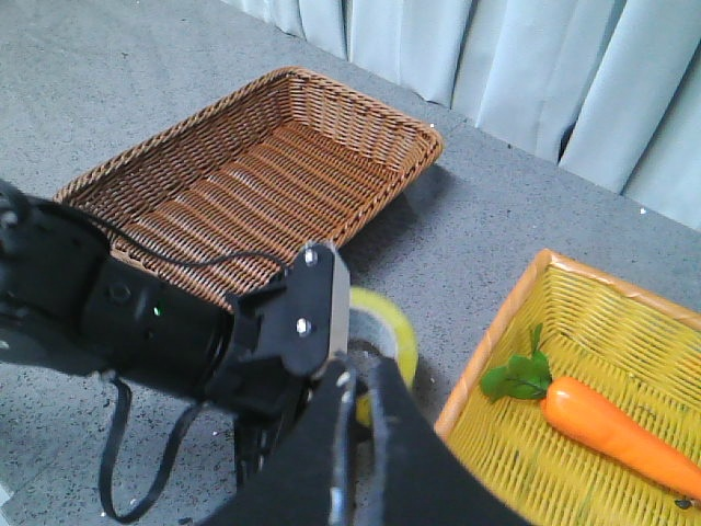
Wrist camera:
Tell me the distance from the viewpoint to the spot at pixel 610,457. 16.1 in
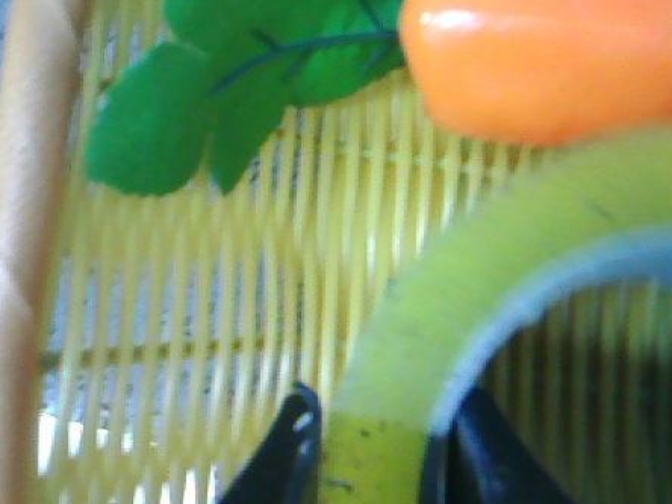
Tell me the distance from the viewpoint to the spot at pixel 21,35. 4.9 in
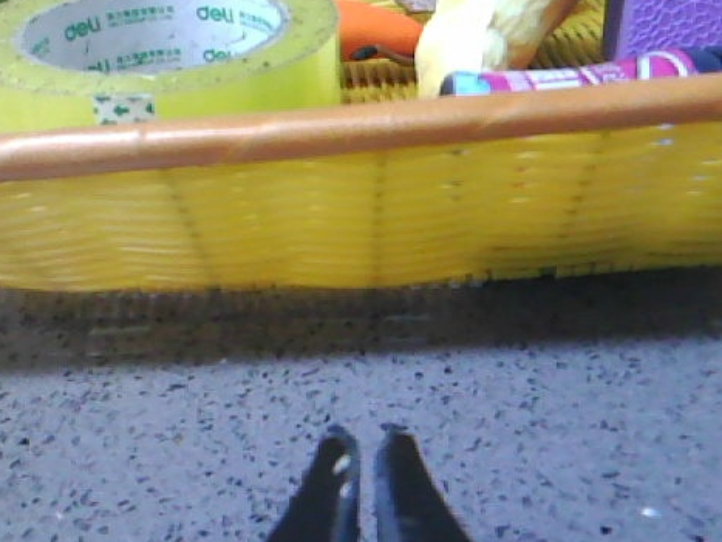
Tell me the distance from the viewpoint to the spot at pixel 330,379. 7.3 in
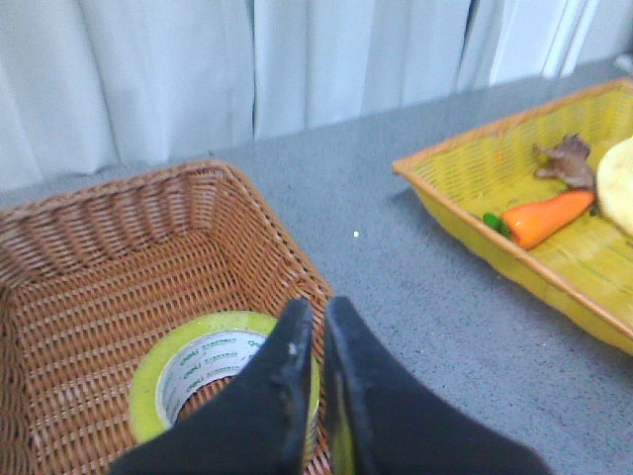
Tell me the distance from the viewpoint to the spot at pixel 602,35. 34.2 in
